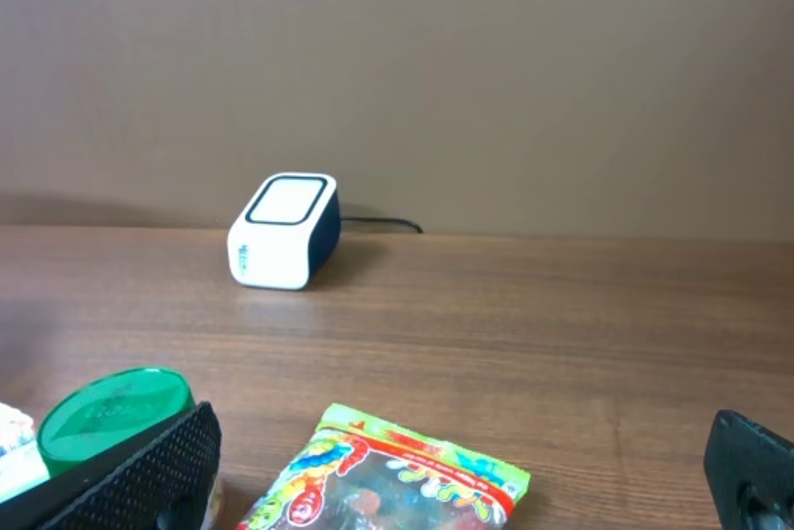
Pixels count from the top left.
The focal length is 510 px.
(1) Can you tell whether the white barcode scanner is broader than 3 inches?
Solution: Yes
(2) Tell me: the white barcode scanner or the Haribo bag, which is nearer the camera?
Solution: The Haribo bag
